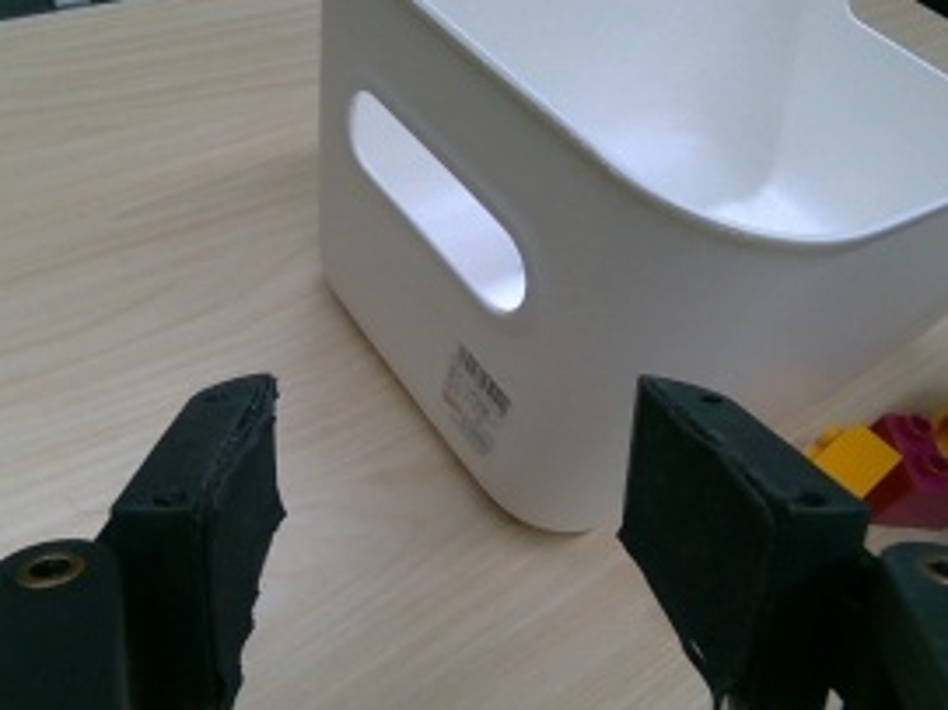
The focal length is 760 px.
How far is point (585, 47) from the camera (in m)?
0.331
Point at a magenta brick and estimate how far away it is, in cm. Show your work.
Position in the image: (914, 498)
Edges: (916, 417), (916, 526)
Apparent span = 526 − 417 = 109 px
Actual span ≈ 4.0 cm
Depth = focal length × actual span / apparent span = 760 × 4.0 / 109 = 27.9 cm
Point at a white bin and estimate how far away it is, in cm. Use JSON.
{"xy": [718, 124], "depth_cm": 39.0}
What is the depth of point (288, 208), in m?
0.347
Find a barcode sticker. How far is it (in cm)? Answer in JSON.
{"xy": [477, 400], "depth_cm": 23.2}
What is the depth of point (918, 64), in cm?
31.4
